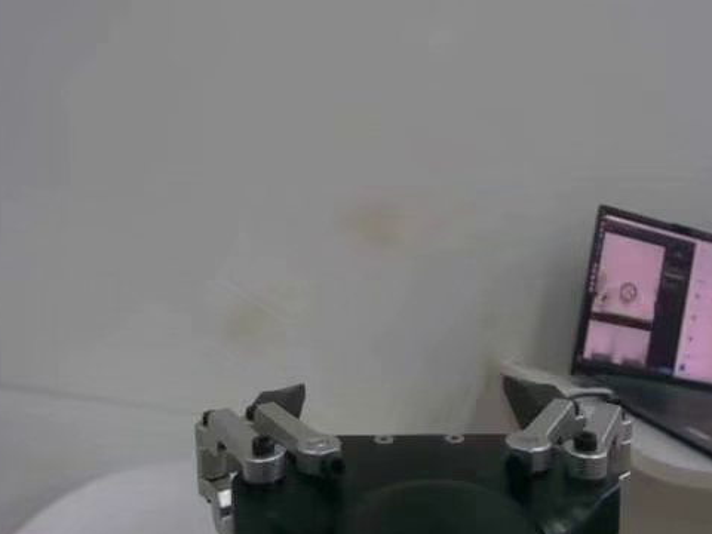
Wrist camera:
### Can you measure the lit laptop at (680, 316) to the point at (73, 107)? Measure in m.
Just about 0.917 meters.

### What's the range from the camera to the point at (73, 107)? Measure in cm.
Its depth is about 66.8 centimeters.

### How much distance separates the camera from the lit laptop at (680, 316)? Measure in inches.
Looks like 28.2 inches.

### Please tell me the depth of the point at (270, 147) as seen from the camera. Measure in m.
Somewhere near 0.706 meters.

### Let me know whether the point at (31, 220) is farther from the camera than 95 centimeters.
Nope.

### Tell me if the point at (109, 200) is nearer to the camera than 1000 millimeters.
Yep.

